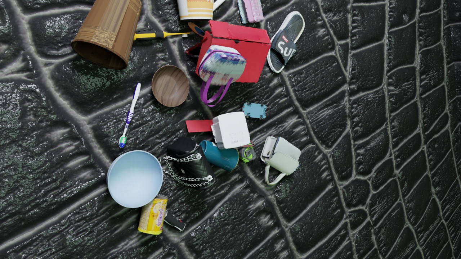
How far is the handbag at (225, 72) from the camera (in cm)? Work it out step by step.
Edges: (239, 52), (201, 99)
True size across the view: about 16.8 cm
Apparent size = sqrt((239 - 201)^2 + (99 - 52)^2) = 60 px
Focal length: about 330 px
Distance from the camera = focal length * true size / apparent size = 330 * 16.8 / 60 = 92.4 cm
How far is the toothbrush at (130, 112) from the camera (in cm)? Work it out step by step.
Edges: (139, 82), (120, 148)
True size across the view: about 18.6 cm
Apparent size = sqrt((139 - 120)^2 + (148 - 82)^2) = 69 px
Distance from the camera = focal length * true size / apparent size = 330 * 18.6 / 69 = 89.0 cm
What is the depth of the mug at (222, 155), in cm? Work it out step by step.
Edges: (199, 144), (238, 156)
True size across the view: about 13.2 cm
Apparent size = sqrt((238 - 199)^2 + (156 - 144)^2) = 41 px
Distance from the camera = focal length * true size / apparent size = 330 * 13.2 / 41 = 106.2 cm
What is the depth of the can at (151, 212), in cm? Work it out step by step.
Edges: (157, 195), (149, 234)
True size across the view: about 11.3 cm
Apparent size = sqrt((157 - 149)^2 + (234 - 195)^2) = 40 px
Distance from the camera = focal length * true size / apparent size = 330 * 11.3 / 40 = 93.2 cm
